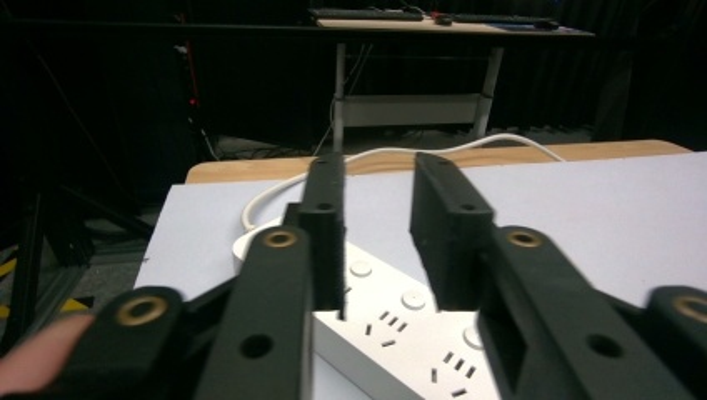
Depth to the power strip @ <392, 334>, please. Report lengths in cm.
20.3 centimeters
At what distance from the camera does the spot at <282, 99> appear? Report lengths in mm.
1879 millimeters
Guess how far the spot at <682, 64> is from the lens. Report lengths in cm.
131.5 centimeters
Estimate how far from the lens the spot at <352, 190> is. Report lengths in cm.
41.4 centimeters
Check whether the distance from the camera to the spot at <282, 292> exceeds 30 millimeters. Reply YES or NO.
YES
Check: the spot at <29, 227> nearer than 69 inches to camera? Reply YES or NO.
YES
